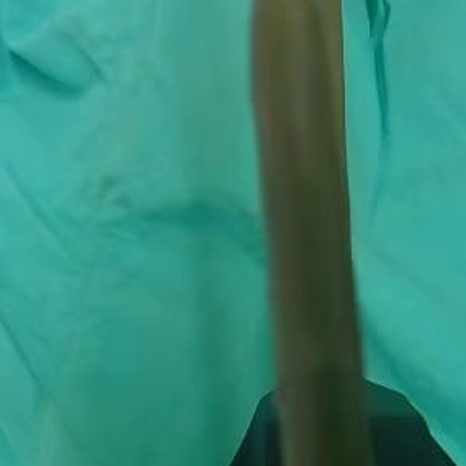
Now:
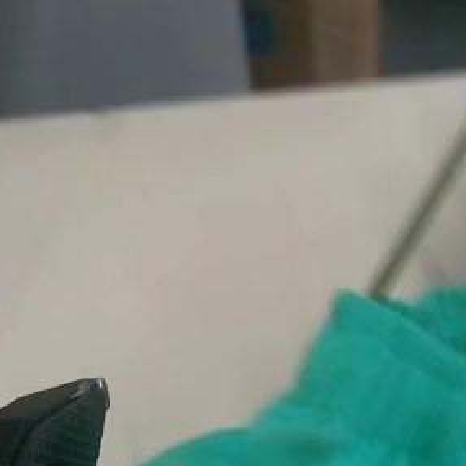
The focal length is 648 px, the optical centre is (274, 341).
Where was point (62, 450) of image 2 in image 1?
on the gripper
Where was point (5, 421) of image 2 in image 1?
on the gripper
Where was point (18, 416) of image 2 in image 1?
on the gripper
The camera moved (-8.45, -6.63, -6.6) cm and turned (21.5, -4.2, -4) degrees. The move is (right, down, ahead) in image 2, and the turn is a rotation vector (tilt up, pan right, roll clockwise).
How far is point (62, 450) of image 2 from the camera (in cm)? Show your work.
Match in image 1: it moves with the camera, so can't triangulate
Depth by eye ≈ 8.3 cm
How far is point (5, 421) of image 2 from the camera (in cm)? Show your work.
Match in image 1: it moves with the camera, so can't triangulate
Depth by eye ≈ 7.9 cm
